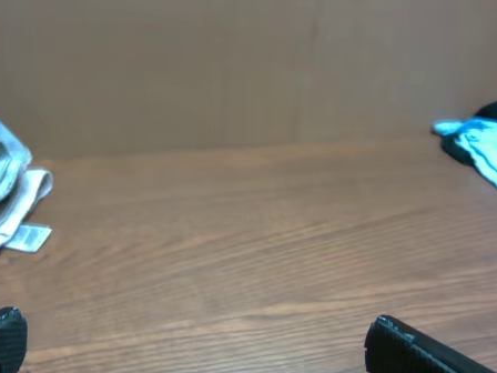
Which way is the small white tag, left or right of the gripper jaws? Answer in a sentence. Aligning the TCP with the small white tag requires a shift to the left.
Estimate depth: the small white tag. Give it in mm. Answer in a sentence. From where the picture was taken, the small white tag is about 399 mm away.
